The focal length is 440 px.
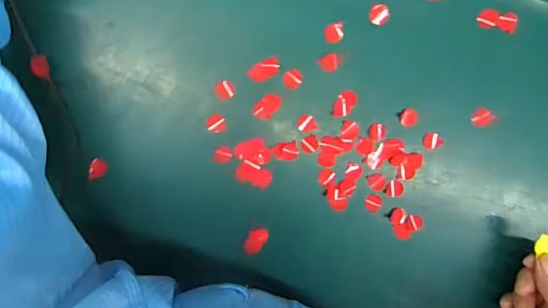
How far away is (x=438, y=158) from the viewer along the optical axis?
1.365 feet

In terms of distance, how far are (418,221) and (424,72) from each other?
137 mm

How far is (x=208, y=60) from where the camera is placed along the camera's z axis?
15.09 inches

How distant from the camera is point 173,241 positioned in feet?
1.281

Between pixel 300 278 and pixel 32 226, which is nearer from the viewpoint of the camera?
pixel 32 226

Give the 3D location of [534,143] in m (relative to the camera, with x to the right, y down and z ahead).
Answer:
(0.241, -0.009, 0.427)

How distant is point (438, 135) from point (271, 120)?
0.502 feet

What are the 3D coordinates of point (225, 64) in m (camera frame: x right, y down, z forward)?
(-0.043, -0.078, 0.384)

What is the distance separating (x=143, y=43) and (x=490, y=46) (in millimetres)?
306

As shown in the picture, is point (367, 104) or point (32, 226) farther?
point (367, 104)

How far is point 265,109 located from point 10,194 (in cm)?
22.4

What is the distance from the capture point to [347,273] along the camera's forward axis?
1.367 ft

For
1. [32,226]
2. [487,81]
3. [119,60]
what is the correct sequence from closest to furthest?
[32,226] → [119,60] → [487,81]

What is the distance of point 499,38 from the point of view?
40.5 cm

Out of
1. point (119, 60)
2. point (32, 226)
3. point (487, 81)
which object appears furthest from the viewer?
point (487, 81)

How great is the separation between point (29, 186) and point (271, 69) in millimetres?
222

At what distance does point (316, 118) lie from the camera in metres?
0.398

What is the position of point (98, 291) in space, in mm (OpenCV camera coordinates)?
(-98, 77, 236)

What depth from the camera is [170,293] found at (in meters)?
0.268

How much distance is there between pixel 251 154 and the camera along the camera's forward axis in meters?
0.396

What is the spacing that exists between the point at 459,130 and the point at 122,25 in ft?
1.035

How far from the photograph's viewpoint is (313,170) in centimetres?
40.4

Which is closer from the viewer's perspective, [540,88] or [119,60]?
[119,60]
